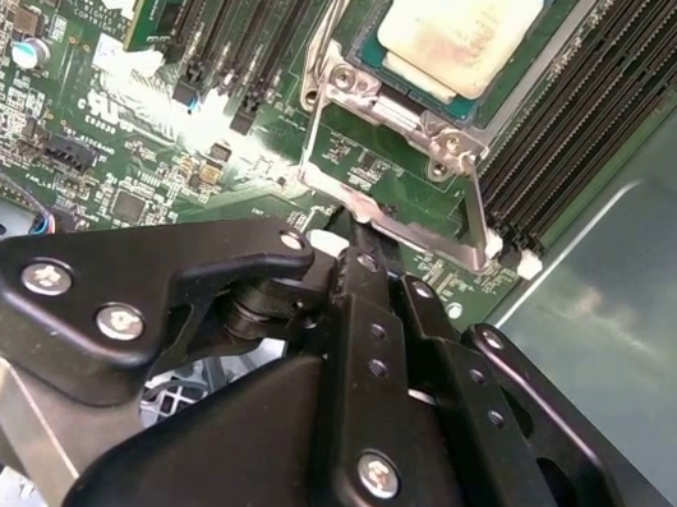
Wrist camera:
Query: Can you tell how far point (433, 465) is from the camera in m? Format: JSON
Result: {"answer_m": 0.077}
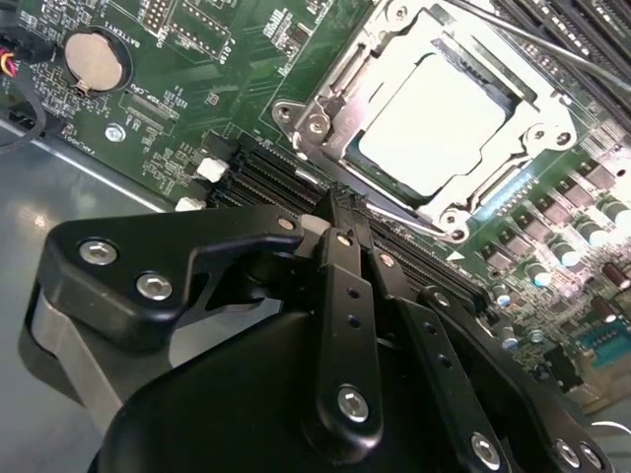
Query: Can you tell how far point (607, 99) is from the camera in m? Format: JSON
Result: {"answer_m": 0.141}
